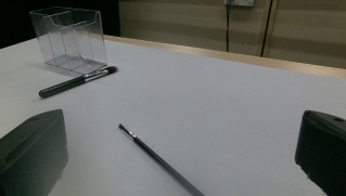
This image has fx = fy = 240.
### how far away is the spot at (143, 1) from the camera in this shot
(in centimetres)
I'd estimate 166.9 centimetres.

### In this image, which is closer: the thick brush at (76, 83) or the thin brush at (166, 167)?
The thin brush, I think.

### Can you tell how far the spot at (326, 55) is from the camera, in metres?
I'd estimate 1.375 metres.

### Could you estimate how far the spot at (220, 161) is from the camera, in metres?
I'd estimate 0.234 metres.

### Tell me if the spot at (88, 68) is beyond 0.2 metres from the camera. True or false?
true

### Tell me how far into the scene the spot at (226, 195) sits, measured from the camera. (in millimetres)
201 millimetres or so.

